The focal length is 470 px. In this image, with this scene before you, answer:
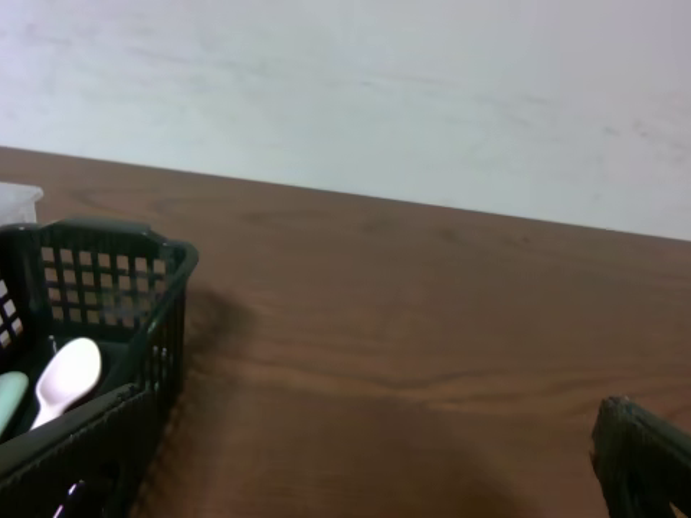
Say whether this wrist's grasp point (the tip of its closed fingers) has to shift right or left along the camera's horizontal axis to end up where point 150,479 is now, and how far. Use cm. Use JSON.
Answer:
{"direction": "left", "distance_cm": 11.1}

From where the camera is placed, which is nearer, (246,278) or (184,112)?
(246,278)

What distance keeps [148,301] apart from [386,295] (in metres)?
0.201

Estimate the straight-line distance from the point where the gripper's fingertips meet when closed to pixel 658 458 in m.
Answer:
0.051

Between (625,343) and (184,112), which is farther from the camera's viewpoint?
(184,112)

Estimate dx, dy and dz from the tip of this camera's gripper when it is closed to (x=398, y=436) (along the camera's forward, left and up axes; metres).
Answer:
(0.204, -0.029, -0.080)

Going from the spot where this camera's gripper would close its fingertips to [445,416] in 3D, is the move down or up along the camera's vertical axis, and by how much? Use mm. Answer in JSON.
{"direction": "down", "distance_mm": 73}

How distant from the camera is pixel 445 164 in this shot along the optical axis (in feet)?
1.877

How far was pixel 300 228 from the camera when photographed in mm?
525

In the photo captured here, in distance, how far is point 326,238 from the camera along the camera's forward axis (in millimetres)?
512

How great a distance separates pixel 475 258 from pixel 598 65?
0.836 feet

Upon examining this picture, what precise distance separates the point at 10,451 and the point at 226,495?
0.709 feet

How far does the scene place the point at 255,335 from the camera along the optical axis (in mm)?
367

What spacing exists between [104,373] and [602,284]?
47.0 centimetres

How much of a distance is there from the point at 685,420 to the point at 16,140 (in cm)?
77.0

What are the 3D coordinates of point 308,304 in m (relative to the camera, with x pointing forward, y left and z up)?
(0.408, 0.031, -0.039)

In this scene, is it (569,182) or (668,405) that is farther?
(569,182)

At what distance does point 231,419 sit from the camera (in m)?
0.298

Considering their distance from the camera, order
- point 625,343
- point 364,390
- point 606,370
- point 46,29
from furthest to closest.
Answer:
point 46,29, point 625,343, point 606,370, point 364,390

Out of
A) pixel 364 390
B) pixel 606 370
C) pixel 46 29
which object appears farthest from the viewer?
pixel 46 29

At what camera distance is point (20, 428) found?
0.891 feet

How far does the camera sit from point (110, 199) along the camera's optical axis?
530 mm

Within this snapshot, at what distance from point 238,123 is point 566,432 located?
0.466 metres

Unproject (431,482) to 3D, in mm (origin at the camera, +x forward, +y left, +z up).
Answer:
(272, -51, -132)

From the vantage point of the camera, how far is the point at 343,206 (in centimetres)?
58.5

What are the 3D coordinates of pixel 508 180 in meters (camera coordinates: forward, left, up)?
(0.579, -0.207, 0.099)

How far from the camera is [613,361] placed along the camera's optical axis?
0.380 m
